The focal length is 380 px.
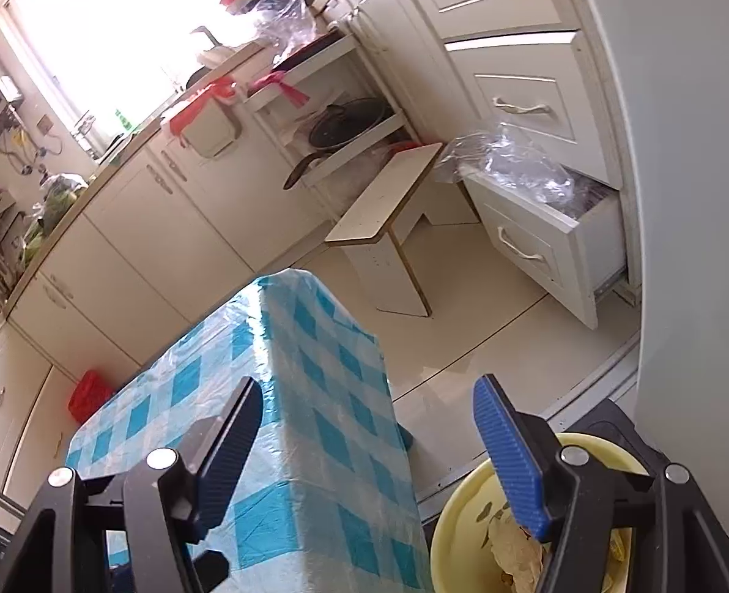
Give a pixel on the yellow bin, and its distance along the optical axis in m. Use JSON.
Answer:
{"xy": [466, 552], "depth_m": 0.333}

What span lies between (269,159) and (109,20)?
1.309 metres

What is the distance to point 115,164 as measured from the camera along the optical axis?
1064 millimetres

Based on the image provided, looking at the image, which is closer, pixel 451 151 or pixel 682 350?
pixel 682 350

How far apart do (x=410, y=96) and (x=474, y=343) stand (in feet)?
2.113

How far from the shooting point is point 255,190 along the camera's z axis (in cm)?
125.8

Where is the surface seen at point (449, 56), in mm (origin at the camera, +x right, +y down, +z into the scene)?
(155, -438, 575)

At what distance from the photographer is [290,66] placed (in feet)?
2.862

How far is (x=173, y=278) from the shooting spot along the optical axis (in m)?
1.349

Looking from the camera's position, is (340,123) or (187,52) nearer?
(340,123)

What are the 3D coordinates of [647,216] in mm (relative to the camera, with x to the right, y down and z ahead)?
(193, -54, 199)

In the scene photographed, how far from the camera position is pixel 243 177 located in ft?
4.008

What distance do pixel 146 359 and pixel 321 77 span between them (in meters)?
1.380

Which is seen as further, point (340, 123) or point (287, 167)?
point (287, 167)

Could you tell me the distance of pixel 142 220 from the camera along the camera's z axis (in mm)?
1199

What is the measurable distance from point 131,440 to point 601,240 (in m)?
0.703

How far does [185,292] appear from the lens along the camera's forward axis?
4.566ft

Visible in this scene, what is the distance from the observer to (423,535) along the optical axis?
40.5 centimetres
